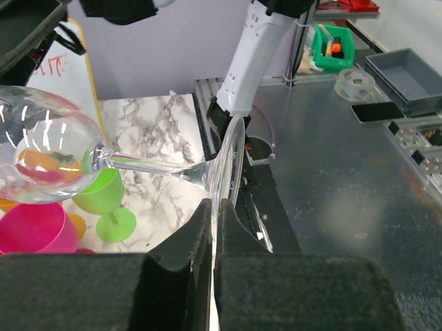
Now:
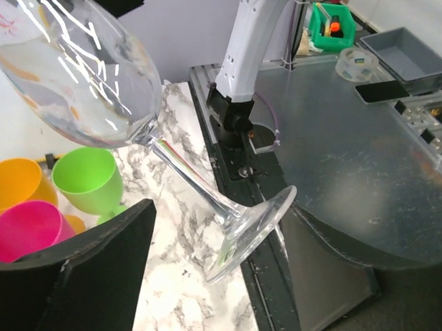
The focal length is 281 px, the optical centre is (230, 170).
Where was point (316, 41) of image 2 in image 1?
[317, 61]
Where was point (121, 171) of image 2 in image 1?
[123, 176]
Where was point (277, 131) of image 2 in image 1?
[273, 145]
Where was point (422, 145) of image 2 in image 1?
[412, 165]
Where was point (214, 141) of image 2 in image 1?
[213, 152]
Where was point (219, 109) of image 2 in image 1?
[218, 122]
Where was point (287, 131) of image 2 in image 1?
[283, 146]
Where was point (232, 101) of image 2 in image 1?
[230, 115]
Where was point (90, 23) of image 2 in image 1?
moved
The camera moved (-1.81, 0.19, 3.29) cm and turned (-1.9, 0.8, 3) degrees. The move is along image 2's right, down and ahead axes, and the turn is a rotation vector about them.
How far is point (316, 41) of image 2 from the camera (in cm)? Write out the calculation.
Same point in image 1: (317, 61)
Lens distortion: small
Corrected for the turn = (317, 61) rotated by (1.9, -0.8, -3) degrees = (308, 46)
Parallax in x = 308 - 316 = -8 px, too small to triangulate
Depth ≈ 88.9 cm
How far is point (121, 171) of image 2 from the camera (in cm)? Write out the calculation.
Same point in image 1: (123, 176)
Lens distortion: small
Corrected for the turn = (123, 176) rotated by (1.9, -0.8, -3) degrees = (119, 172)
Parallax in x = 119 - 121 = -2 px, too small to triangulate
Depth ≈ 58.5 cm
